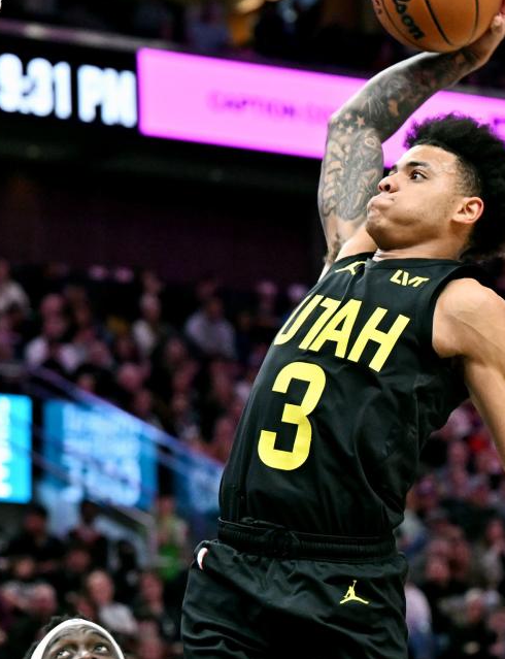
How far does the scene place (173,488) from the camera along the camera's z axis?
1795cm

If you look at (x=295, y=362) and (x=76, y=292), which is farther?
(x=76, y=292)

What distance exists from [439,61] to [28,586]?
10246 mm

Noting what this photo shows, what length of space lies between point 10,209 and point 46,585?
10562 millimetres

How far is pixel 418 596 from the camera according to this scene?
17.1 m

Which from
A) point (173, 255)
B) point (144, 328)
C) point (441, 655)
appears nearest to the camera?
point (441, 655)

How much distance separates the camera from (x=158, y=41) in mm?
22694

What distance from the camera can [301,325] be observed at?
502cm

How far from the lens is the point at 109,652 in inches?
226

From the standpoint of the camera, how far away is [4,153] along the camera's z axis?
81.6ft

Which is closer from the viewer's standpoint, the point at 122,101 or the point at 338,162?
the point at 338,162

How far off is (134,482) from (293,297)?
6.64 meters

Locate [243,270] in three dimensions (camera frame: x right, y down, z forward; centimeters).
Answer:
(-11, -70, 2682)

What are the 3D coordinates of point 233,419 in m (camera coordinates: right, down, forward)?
(-0.16, 0.77, 19.21)

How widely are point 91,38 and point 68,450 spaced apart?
5.19 metres

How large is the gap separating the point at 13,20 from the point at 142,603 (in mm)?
7763

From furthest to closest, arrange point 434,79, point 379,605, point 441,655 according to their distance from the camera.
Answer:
point 441,655, point 434,79, point 379,605

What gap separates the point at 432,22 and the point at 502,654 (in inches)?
489

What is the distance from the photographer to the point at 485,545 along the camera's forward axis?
62.4 feet

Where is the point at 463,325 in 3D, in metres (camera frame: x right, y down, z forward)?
(0.46, -0.01, 4.87)

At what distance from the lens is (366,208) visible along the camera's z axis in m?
5.62

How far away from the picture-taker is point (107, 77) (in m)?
21.9
